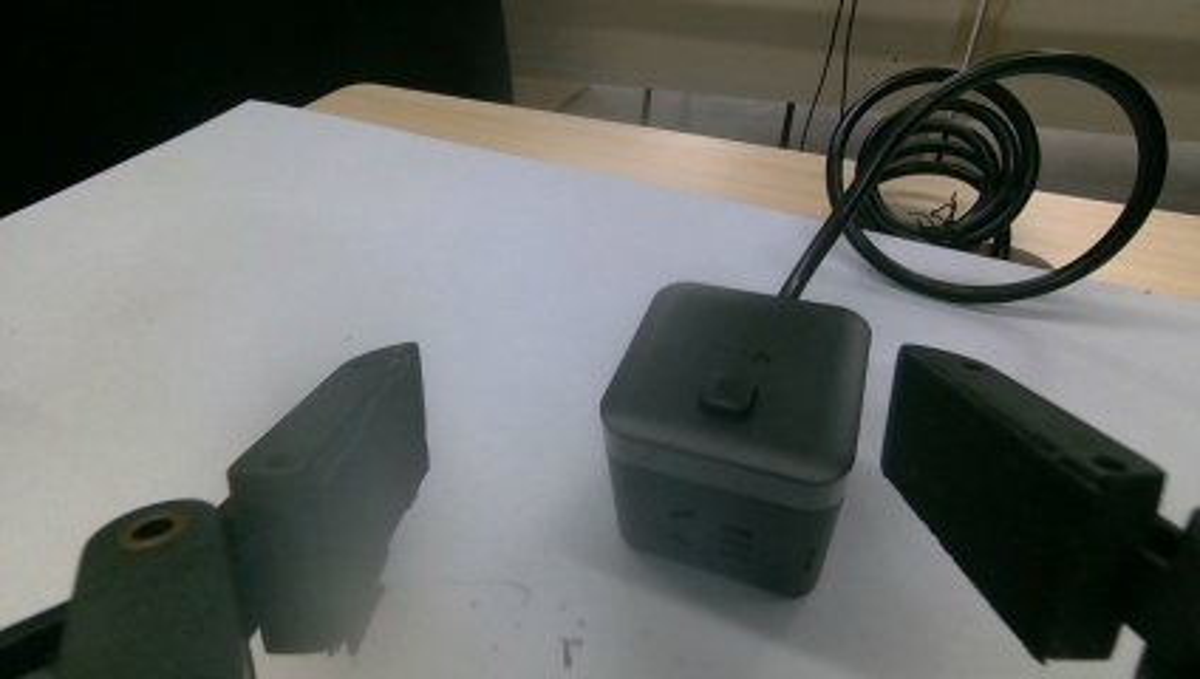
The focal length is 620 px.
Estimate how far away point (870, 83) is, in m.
1.262
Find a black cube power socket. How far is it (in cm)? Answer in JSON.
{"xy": [737, 431], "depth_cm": 14.0}
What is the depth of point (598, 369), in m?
0.238
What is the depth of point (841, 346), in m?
0.157
